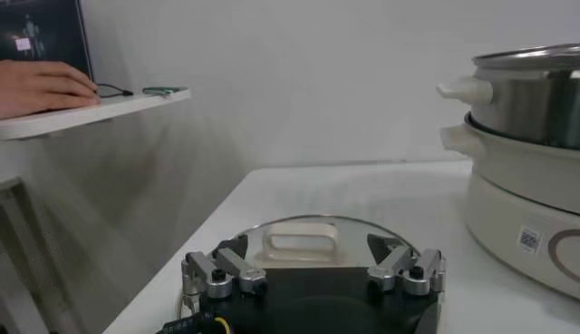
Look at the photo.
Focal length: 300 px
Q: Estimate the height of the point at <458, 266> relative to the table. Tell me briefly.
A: It's 0.0 centimeters up.
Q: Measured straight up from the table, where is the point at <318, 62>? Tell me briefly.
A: Its height is 22.8 centimeters.
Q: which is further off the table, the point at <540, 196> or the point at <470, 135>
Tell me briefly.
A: The point at <470, 135> is higher.
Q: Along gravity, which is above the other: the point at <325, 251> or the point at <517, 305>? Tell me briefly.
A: It's the point at <325, 251>.
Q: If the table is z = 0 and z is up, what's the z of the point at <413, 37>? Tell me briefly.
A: It's 25.7 centimeters up.
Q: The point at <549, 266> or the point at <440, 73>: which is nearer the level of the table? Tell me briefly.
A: The point at <549, 266> is lower.
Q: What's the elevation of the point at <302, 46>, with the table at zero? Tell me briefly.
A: Its height is 26.4 centimeters.
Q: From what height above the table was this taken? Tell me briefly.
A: The camera is at 23.7 centimeters.
